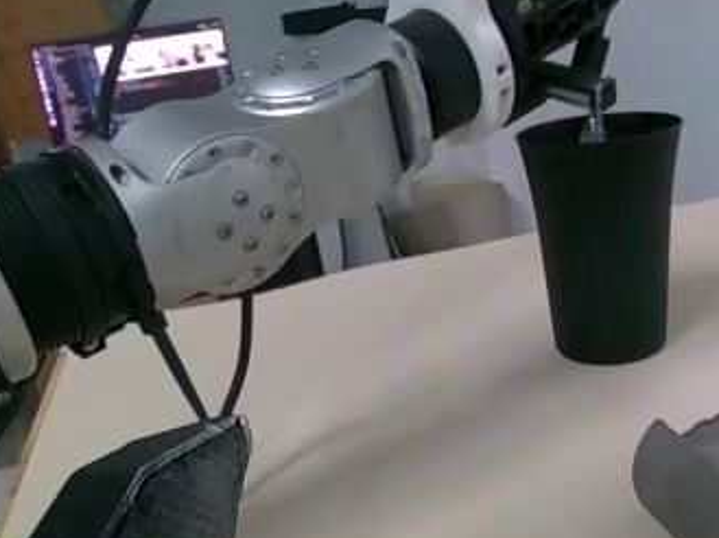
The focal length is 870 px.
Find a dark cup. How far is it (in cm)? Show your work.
Pixel: (630, 267)
Edges: (540, 239), (669, 239)
Size in pixels = 669 - 540 = 129 px
Actual size ≈ 6.7 cm
Distance from the camera = focal length × actual size / size in pixels = 870 × 6.7 / 129 = 45.2 cm
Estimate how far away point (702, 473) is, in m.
0.29
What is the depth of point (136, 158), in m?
0.26
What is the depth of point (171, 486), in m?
0.08
